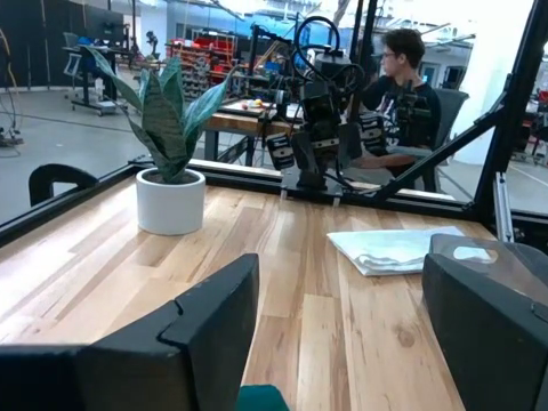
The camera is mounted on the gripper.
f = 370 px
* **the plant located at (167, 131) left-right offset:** Left by 8 inches
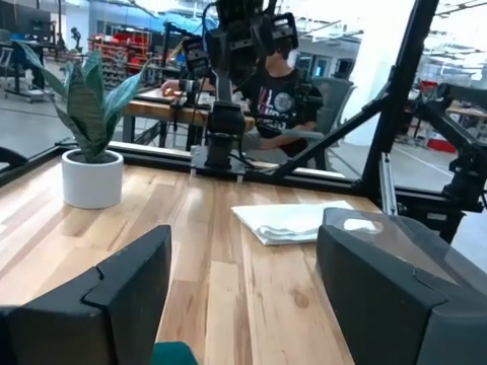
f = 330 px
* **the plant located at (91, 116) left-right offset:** Left by 8 inches
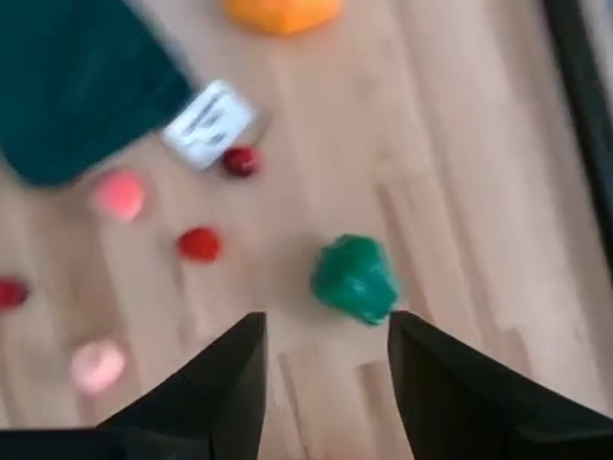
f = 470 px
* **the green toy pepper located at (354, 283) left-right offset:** Right by 1 inch
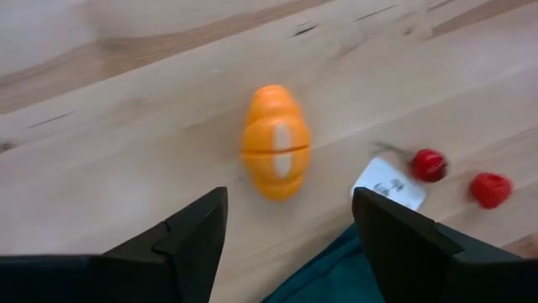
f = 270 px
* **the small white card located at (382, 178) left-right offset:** Right by 3 inches
